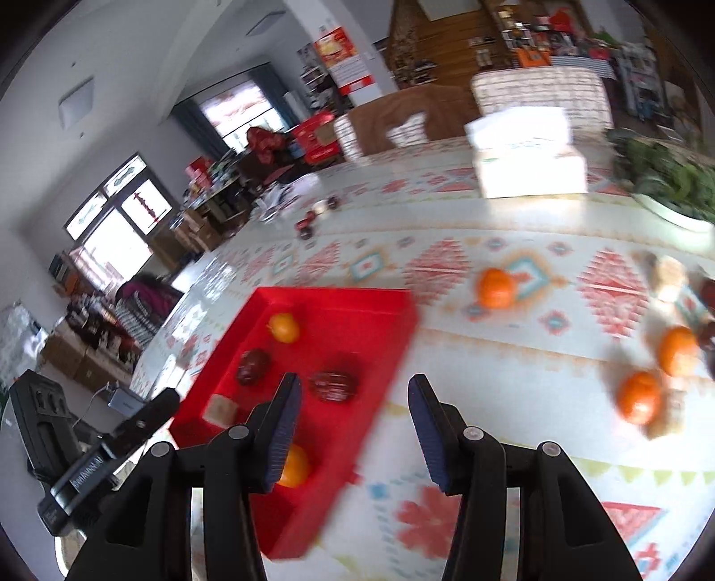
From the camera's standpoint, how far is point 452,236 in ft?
0.96

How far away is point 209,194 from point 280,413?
437.6 centimetres

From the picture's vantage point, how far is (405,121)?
70.0 centimetres

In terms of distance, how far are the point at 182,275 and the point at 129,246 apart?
119.6cm

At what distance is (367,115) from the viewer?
746 mm

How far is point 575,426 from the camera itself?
120 mm

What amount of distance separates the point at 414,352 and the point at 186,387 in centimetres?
35.8

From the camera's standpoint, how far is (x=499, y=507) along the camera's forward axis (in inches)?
1.79

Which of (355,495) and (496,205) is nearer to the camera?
(355,495)

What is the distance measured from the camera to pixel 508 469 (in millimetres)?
62

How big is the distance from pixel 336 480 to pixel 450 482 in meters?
0.13

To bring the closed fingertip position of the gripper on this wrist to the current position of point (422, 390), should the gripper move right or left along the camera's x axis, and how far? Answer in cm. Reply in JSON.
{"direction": "right", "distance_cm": 2.7}

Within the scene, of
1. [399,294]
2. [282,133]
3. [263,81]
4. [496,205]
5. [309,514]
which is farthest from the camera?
[263,81]

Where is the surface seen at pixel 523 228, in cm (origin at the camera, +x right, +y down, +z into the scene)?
(18.4, -8.7, 24.6)

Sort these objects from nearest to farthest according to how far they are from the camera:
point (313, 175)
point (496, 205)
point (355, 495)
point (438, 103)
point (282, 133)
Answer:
point (355, 495)
point (496, 205)
point (438, 103)
point (313, 175)
point (282, 133)

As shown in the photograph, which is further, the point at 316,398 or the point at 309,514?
the point at 316,398

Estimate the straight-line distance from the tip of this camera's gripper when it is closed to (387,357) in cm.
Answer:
7.3

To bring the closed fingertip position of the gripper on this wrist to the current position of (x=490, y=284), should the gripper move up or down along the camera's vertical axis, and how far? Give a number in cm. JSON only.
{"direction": "up", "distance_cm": 5.5}

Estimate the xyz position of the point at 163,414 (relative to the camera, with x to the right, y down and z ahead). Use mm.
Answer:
(-130, 72, 146)

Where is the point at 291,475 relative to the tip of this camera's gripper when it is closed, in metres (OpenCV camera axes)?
(-0.045, 0.083, 0.038)

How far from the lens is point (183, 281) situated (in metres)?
3.49

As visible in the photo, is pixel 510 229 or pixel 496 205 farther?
pixel 496 205

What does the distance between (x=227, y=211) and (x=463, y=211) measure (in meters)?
4.18

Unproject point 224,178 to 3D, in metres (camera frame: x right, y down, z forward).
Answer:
(-1.735, -1.768, 3.123)

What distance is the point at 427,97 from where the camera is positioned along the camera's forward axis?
0.61m

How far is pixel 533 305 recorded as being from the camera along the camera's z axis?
0.19m

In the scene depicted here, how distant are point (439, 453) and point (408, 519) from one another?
0.365ft
